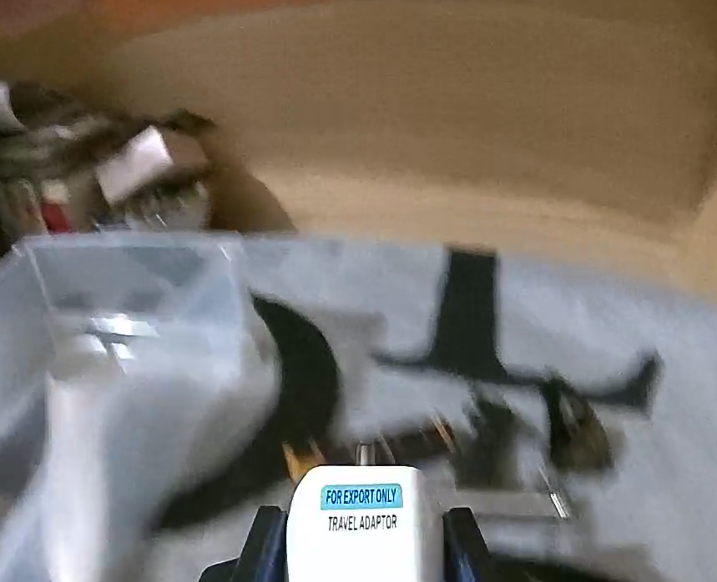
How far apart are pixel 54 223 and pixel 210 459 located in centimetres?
28.6

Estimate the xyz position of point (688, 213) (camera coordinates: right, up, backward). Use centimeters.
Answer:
(27.5, 8.0, -37.1)

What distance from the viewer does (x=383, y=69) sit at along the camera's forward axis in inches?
15.15

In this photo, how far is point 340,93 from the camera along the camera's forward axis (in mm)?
402

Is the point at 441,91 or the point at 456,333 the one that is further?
the point at 441,91

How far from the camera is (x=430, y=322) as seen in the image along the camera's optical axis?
0.32 metres

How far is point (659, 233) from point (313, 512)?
0.41 m

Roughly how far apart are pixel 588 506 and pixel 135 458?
0.21 meters

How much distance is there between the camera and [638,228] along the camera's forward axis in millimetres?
393

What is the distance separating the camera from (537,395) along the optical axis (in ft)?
0.85

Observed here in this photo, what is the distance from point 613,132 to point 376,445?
31.3cm

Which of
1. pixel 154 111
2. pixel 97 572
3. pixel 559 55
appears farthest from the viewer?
pixel 154 111

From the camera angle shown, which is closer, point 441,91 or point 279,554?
point 279,554

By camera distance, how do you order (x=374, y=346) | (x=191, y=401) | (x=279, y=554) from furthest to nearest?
(x=374, y=346)
(x=191, y=401)
(x=279, y=554)

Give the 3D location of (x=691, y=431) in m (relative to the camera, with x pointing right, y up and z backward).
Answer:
(0.180, -0.066, -0.228)

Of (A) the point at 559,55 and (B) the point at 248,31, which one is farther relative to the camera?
(B) the point at 248,31

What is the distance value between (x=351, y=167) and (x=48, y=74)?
1.087ft

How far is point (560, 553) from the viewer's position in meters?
0.18

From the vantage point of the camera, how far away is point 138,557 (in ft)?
0.58

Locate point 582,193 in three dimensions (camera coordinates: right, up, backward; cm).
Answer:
(18.2, 8.7, -39.5)

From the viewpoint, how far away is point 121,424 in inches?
9.25

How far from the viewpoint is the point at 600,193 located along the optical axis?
391 mm

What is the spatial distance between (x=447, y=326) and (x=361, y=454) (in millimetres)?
120
